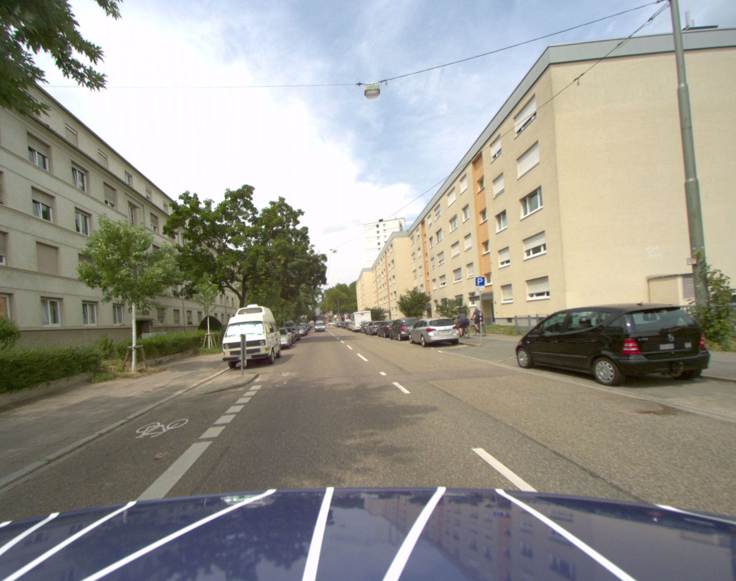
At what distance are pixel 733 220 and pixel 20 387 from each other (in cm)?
3234

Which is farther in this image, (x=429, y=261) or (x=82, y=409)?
(x=429, y=261)

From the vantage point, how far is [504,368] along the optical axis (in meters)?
9.80

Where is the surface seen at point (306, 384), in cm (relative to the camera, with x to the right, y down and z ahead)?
(-173, 258, 873)

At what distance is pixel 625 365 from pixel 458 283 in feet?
99.8

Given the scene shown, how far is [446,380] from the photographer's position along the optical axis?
27.6 feet

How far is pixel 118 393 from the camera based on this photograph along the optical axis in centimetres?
861

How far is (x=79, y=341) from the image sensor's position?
1831cm

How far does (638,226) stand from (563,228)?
4051 millimetres

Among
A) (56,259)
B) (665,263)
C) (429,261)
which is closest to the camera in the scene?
(56,259)

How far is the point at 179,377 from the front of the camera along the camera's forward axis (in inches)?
444

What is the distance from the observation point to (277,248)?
24.5 meters

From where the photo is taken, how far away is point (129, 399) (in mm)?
7713

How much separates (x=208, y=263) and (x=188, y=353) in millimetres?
10461

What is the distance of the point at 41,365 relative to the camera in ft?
26.6

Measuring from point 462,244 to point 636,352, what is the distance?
29.5 meters

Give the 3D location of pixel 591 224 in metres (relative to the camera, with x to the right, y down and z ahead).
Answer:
(12.17, -3.53, 20.35)

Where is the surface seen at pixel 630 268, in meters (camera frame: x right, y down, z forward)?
(14.34, -1.09, 20.36)

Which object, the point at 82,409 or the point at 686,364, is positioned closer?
the point at 686,364

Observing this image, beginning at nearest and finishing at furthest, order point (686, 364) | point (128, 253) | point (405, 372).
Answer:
1. point (686, 364)
2. point (405, 372)
3. point (128, 253)

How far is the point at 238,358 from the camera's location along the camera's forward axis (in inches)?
467

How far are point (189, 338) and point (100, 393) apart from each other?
10.7 meters
